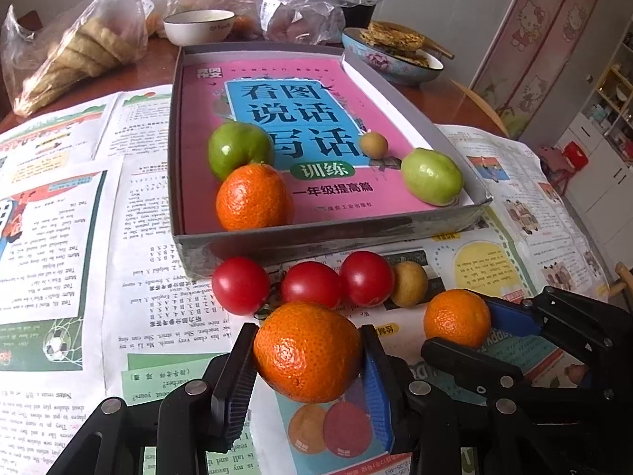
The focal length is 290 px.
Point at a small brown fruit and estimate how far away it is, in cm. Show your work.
Location: (410, 286)
Opposite edges: (407, 307), (413, 261)
Size in pixels = √((413 − 407)² + (307 − 261)²) = 46 px
Real size ≈ 2.7 cm
Distance from the camera = focal length × real size / size in pixels = 290 × 2.7 / 46 = 17.0 cm
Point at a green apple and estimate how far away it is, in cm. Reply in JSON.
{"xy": [431, 176], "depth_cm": 19.5}
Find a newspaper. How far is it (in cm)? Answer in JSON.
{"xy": [68, 303], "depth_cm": 12.9}
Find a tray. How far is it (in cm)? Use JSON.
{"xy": [316, 99], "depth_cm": 28.3}
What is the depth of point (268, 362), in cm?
9.4
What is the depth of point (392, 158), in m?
0.246
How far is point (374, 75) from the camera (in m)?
0.302
